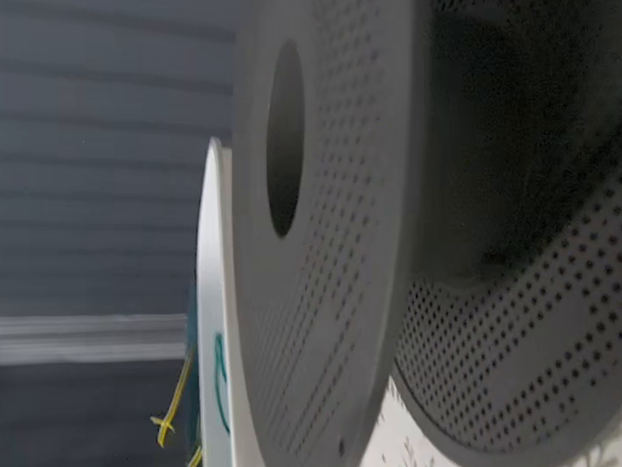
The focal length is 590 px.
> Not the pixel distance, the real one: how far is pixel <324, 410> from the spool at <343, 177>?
Around 4.8 centimetres.
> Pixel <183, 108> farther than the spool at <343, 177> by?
Around 43.1 centimetres.
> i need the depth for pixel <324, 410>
Around 12.7 centimetres.
